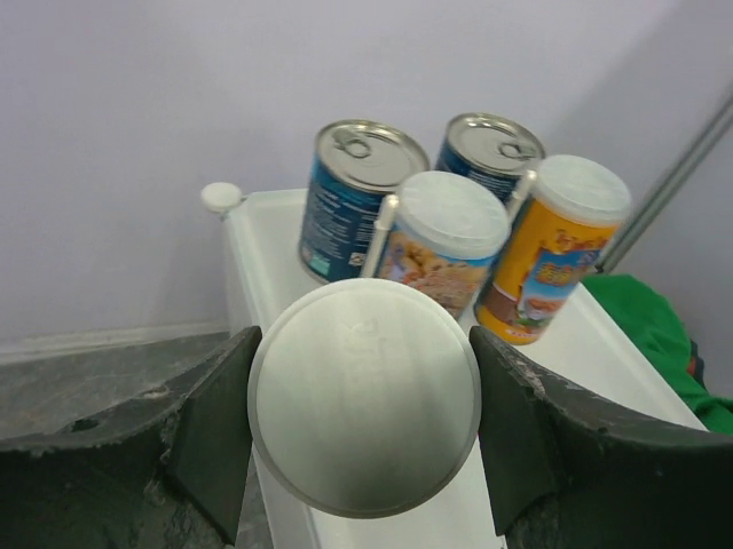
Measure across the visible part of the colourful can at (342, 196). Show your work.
Actual span ≈ 12.9 cm
Edge pixels: (301, 260), (389, 127)
Apparent span = √((389 - 301)² + (260 - 127)²) = 159 px
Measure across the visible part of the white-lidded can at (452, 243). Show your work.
Actual span ≈ 5.8 cm
Edge pixels: (396, 214), (491, 263)
Apparent span = √((491 - 396)² + (263 - 214)²) = 107 px
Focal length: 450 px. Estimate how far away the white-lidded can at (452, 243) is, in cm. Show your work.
Depth = focal length · actual span / apparent span = 450 · 5.8 / 107 = 24.4 cm
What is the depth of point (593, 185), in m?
0.29
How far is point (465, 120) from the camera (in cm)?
38.6
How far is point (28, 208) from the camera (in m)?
0.47
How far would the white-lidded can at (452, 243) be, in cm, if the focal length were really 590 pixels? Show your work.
Depth = focal length · actual span / apparent span = 590 · 5.8 / 107 = 32.0 cm
